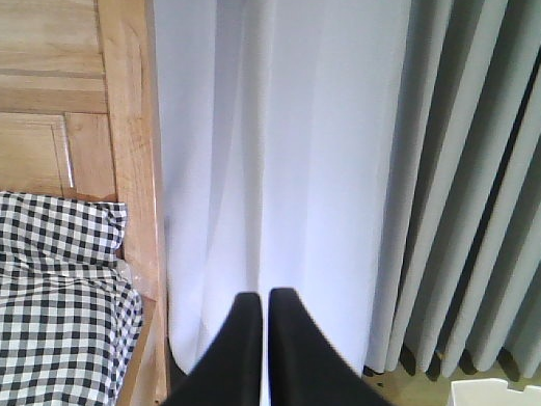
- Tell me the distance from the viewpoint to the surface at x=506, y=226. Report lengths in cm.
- Roughly 108.7 centimeters.
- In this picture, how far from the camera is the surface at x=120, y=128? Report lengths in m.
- The surface at x=120, y=128 sits about 0.758 meters away.
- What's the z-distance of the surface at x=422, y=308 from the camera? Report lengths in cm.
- Maybe 126.0 centimeters.
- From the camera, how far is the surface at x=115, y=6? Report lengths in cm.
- Roughly 67.9 centimeters.
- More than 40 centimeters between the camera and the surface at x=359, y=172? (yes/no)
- yes
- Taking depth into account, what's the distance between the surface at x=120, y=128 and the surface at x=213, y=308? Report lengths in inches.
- Roughly 16.0 inches.
